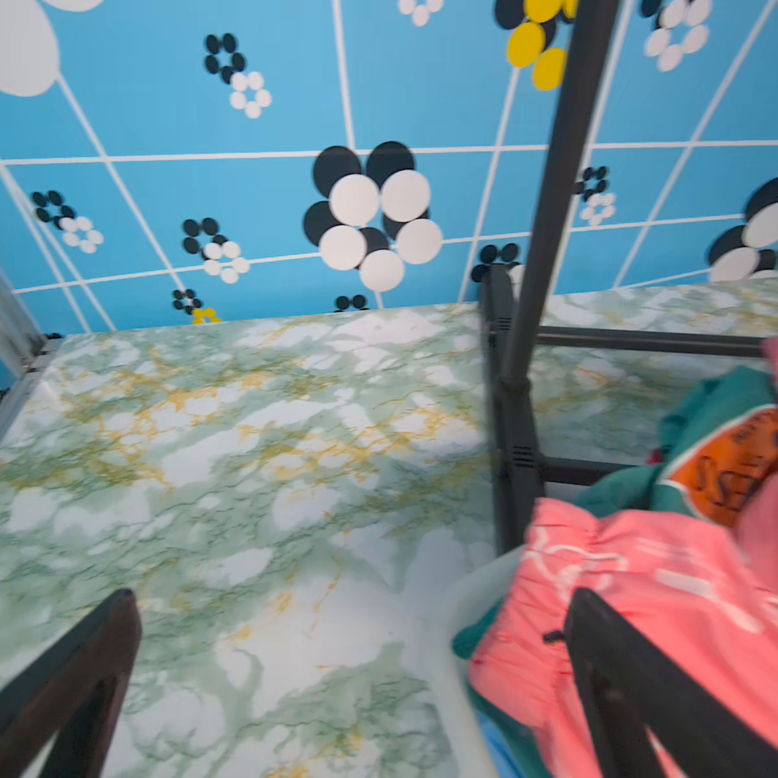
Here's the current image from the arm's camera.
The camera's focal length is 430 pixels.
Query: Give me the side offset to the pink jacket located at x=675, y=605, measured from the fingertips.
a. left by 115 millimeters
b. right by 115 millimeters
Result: b.
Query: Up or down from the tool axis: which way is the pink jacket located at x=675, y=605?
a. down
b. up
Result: a.
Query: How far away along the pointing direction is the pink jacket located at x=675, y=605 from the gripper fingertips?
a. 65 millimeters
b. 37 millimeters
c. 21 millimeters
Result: b.
